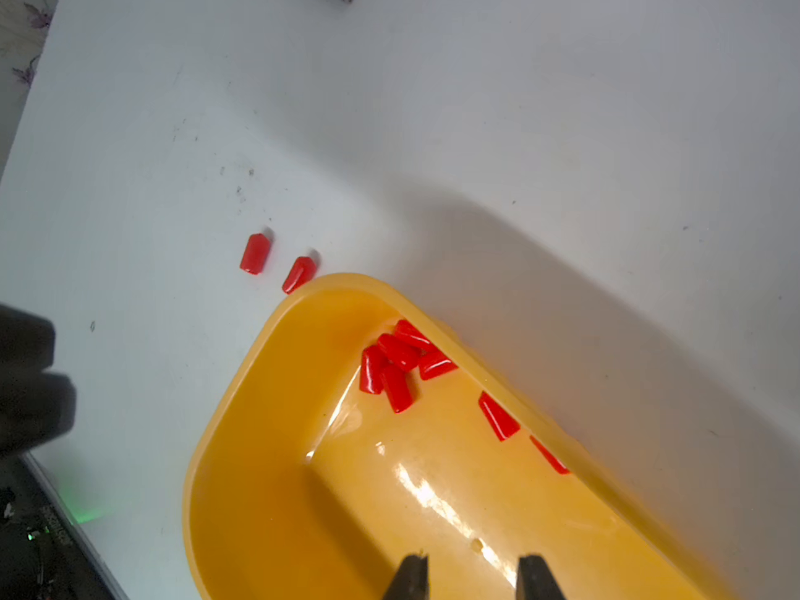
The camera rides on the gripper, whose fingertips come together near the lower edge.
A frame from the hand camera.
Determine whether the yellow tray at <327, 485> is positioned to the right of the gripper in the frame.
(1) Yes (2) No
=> 2
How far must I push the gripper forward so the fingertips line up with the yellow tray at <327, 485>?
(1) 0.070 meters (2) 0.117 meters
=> 2
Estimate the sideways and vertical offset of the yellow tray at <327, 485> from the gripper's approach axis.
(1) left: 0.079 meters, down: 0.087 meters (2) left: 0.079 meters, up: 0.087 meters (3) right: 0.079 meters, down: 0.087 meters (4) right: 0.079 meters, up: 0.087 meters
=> 1
